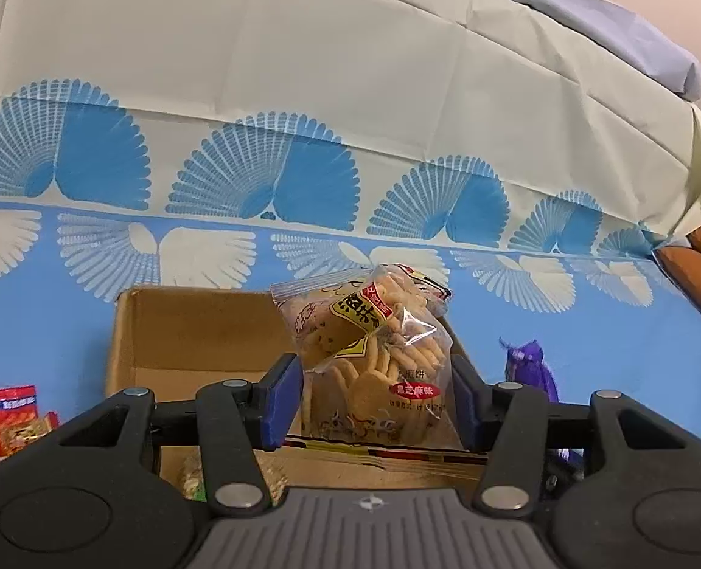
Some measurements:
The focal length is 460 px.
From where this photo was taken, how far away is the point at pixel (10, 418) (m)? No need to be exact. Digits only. 0.31
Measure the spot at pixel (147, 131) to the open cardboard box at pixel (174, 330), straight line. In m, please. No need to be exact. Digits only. 0.29
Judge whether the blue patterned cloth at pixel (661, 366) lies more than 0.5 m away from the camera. yes
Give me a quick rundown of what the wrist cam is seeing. A black two-jaw gripper has a clear bag of biscuits between its jaws, with an open cardboard box right there. A red packet sits off to the left and a purple wrapped item is on the right. The backdrop is blue and off-white fabric with fan-shaped prints.
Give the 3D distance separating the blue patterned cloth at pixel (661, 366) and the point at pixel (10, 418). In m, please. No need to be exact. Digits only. 0.94
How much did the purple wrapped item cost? Can't tell its price from the photo.
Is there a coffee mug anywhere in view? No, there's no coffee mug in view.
